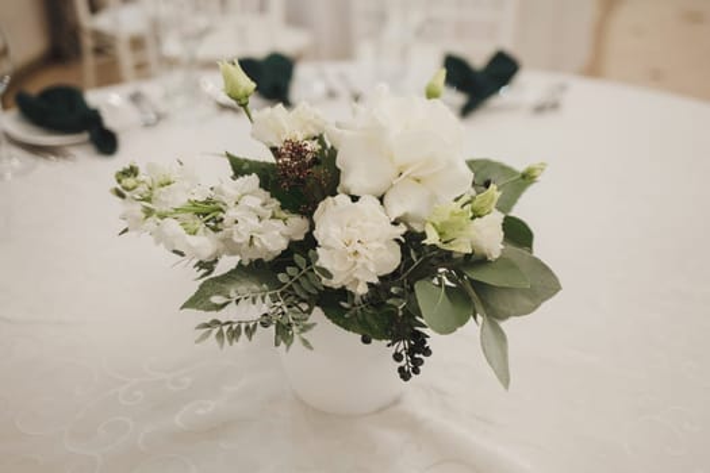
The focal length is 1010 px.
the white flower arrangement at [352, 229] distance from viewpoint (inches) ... 34.8
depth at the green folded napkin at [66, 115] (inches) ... 63.5
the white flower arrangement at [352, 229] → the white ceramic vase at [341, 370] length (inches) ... 7.4
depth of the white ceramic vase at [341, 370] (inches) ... 39.7
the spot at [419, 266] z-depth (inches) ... 37.5
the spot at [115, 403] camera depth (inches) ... 42.1
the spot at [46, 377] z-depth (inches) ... 43.6
